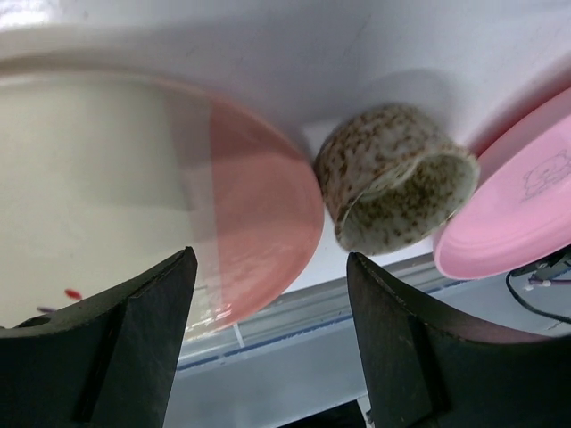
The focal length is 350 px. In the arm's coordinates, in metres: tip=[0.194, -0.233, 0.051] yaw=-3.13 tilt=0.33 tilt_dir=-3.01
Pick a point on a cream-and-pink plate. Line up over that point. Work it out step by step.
Cream-and-pink plate: pixel (126, 169)
Where the gripper would land: (248, 198)
Offset right in the picture ≈ -0.049 m
Offset up in the picture ≈ 0.030 m
Picture right, in the arm's axes = (cos(yaw), sin(yaw)) = (cos(-3.13), sin(-3.13)) = (-1.000, -0.012)
Picture up, in the arm's axes = (-sin(yaw), cos(yaw)) = (0.012, -1.000)
Move = offset right × picture right + offset up × picture up = -0.049 × (-1.000, -0.012) + 0.030 × (0.012, -1.000) = (0.049, -0.029) m
New position = tip + move = (0.194, -0.233) + (0.049, -0.029) = (0.243, -0.262) m
Distance to move = √(0.049² + (-0.029)²) = 0.057 m
Already lined up (within 0.02 m)? 0.057 ≥ 0.02, so no
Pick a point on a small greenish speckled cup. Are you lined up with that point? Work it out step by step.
Small greenish speckled cup: pixel (395, 192)
Where the gripper would land: (248, 198)
Offset right in the picture ≈ 0.087 m
Offset up in the picture ≈ -0.019 m
Picture right, in the arm's axes = (cos(yaw), sin(yaw)) = (cos(-3.13), sin(-3.13)) = (-1.000, -0.012)
Picture up, in the arm's axes = (-sin(yaw), cos(yaw)) = (0.012, -1.000)
Move = offset right × picture right + offset up × picture up = 0.087 × (-1.000, -0.012) + (-0.019) × (0.012, -1.000) = (-0.087, 0.018) m
New position = tip + move = (0.194, -0.233) + (-0.087, 0.018) = (0.107, -0.215) m
Distance to move = √((-0.087)² + 0.018²) = 0.089 m
Lined up (within 0.02 m)? 0.089 ≥ 0.02, so no
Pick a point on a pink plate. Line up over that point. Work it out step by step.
Pink plate: pixel (514, 222)
Where the gripper would land: (248, 198)
Offset right in the picture ≈ 0.224 m
Offset up in the picture ≈ -0.099 m
Picture right, in the arm's axes = (cos(yaw), sin(yaw)) = (cos(-3.13), sin(-3.13)) = (-1.000, -0.012)
Picture up, in the arm's axes = (-sin(yaw), cos(yaw)) = (0.012, -1.000)
Move = offset right × picture right + offset up × picture up = 0.224 × (-1.000, -0.012) + (-0.099) × (0.012, -1.000) = (-0.225, 0.096) m
New position = tip + move = (0.194, -0.233) + (-0.225, 0.096) = (-0.031, -0.137) m
Distance to move = √((-0.225)² + 0.096²) = 0.245 m
Already lined up (within 0.02 m)? 0.245 ≥ 0.02, so no
